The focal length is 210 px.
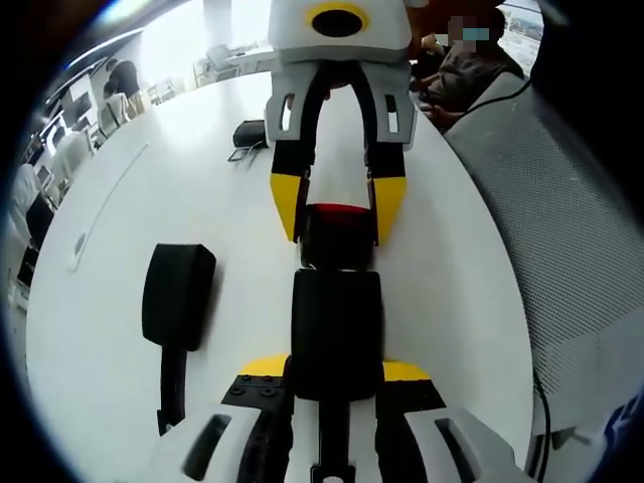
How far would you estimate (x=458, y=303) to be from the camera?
14.4cm

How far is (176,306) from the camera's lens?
106mm

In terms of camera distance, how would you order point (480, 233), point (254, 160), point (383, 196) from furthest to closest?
1. point (254, 160)
2. point (480, 233)
3. point (383, 196)

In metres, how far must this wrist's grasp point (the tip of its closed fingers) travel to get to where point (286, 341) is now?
0.034

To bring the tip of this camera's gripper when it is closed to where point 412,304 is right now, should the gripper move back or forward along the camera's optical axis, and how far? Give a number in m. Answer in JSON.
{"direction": "forward", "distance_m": 0.027}

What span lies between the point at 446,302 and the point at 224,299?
6.44 inches

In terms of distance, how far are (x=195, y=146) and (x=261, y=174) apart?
0.152m

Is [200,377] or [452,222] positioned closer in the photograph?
[200,377]

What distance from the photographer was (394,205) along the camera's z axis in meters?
0.135

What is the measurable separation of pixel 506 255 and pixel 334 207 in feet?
0.614

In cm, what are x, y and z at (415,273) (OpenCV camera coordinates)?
(6.4, 1.2, 15.5)

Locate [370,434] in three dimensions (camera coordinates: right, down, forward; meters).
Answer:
(0.024, 0.111, 0.098)

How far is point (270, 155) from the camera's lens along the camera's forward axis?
216mm

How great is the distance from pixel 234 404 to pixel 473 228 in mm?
233

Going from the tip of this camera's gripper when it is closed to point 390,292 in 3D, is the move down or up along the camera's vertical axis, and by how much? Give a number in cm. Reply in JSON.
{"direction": "up", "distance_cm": 3.3}

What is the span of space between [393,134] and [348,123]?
0.186 meters

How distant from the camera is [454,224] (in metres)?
0.182

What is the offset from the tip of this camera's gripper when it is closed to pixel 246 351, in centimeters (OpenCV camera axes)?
(-5.9, 0.3, 0.5)

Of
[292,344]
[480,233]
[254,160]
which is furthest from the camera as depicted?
[254,160]

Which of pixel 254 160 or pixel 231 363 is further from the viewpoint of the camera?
pixel 254 160

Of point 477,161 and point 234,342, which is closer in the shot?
point 234,342

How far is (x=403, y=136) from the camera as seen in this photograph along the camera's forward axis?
0.118 meters

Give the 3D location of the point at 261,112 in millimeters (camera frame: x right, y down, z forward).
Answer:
(-119, -243, 283)

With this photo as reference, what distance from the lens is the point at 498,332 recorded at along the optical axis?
13.1 cm

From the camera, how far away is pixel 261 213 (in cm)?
17.4

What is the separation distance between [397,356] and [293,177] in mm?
136

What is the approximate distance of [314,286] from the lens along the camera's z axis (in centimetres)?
11.5
